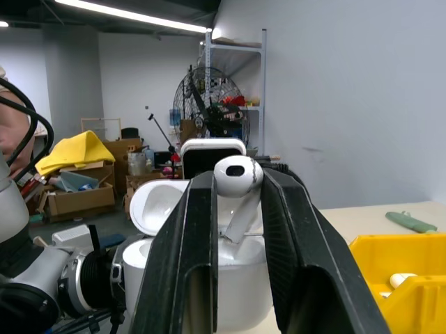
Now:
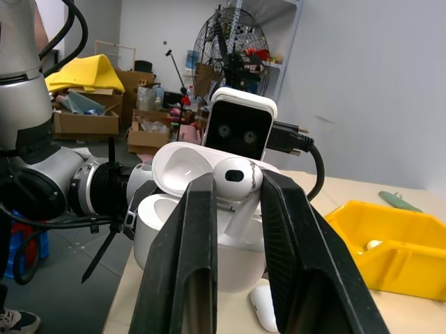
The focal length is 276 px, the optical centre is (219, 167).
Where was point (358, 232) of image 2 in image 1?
[376, 268]
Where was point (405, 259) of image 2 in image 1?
[435, 296]
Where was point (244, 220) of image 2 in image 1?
moved
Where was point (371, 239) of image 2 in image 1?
[392, 273]
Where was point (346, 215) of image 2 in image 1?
[358, 253]
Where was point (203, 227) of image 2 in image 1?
on the gripper
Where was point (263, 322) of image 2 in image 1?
out of view
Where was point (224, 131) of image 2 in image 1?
hidden
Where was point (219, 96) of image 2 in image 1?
moved
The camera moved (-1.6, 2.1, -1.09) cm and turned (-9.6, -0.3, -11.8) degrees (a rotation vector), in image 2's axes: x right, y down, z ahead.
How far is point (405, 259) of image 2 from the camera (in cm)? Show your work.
Match in image 1: (435, 296)
Lens distortion: small
With the camera's turn undone = (435, 296) rotated by (9.6, 0.3, 11.8) degrees = (397, 282)
Parallax in y = 282 - 259 = 23 px
Pixels from centre = 282 - 167 = 115 px
Depth = (focal length × move down - pixels from centre × move ahead) / parallax = (276 × 2.1 - 115 × (-1.09)) / 23 = (579.6 - (-125.35)) / 23 = 704.95 / 23 = 30.7 cm
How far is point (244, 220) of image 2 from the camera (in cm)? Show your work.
Match in image 1: it moved, so can't triangulate
Depth ≈ 10.2 cm
